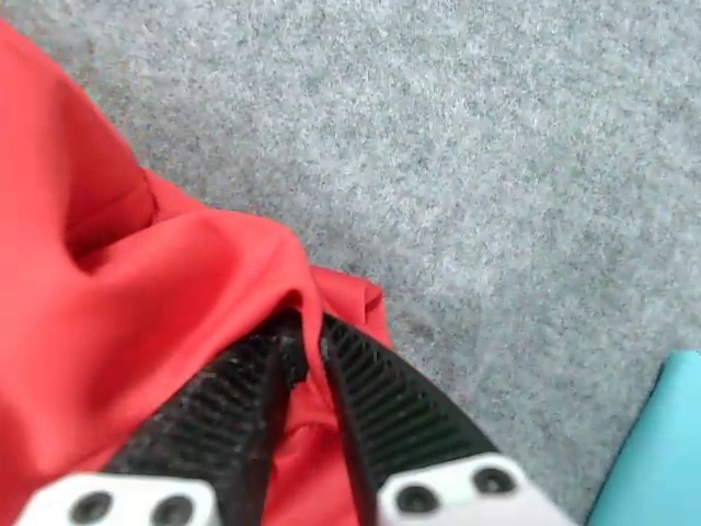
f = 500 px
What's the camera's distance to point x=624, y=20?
~18.7 cm
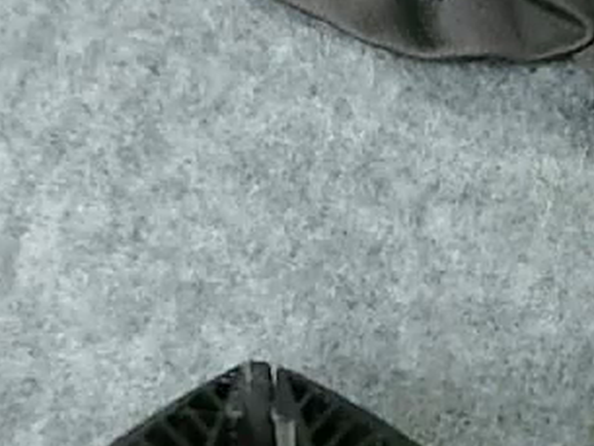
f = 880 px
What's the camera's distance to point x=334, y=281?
~14.7 cm
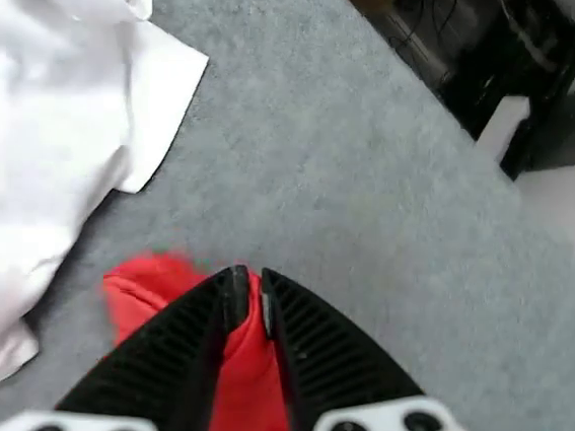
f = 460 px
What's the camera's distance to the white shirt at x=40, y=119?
~24.7 cm
